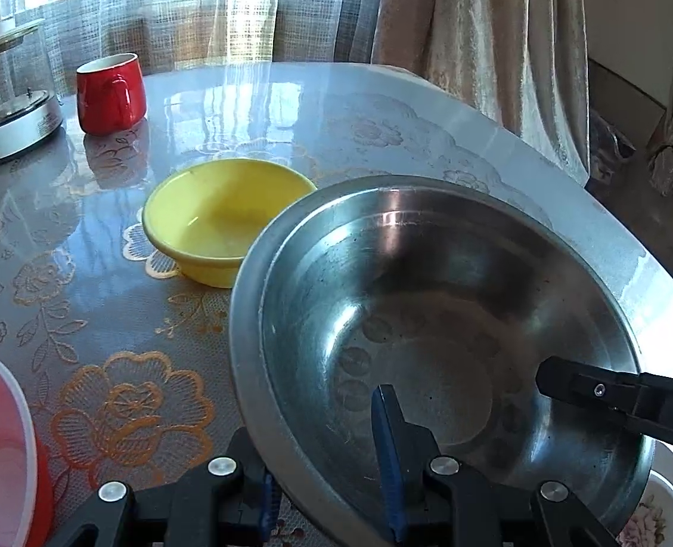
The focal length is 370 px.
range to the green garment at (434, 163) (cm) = Not in frame
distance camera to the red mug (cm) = 31
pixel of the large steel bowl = (428, 335)
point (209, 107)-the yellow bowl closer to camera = yellow bowl
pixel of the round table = (107, 335)
